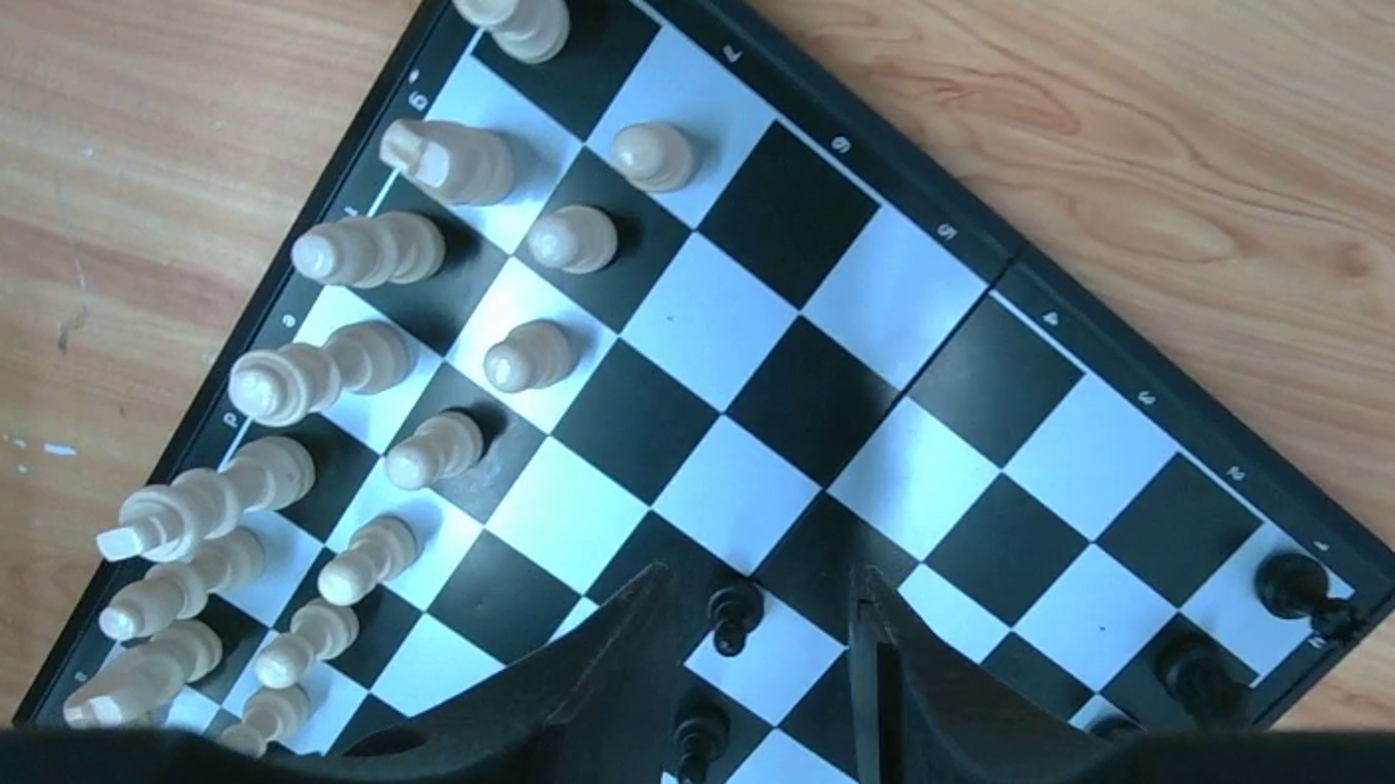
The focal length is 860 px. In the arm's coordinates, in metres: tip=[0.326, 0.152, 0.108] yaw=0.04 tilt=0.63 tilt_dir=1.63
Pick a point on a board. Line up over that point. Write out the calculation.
Board: at (858, 395)
Where the gripper would land: (777, 480)
Error right in the picture ≈ 0.020 m
Error up in the picture ≈ 0.021 m
Picture right, in the arm's axes = (cos(yaw), sin(yaw)) = (cos(0.04), sin(0.04)) = (0.999, 0.040)
Picture up, in the arm's axes = (-sin(yaw), cos(yaw)) = (-0.040, 0.999)
Move = error right × picture right + error up × picture up = 0.020 × (0.999, 0.040) + 0.021 × (-0.040, 0.999) = (0.019, 0.022) m
New position = tip + move = (0.326, 0.152) + (0.019, 0.022) = (0.345, 0.174) m
Distance to move = √(0.019² + 0.022²) = 0.029 m
Lined up before the move (within 0.02 m)? 0.029 ≥ 0.02, so no
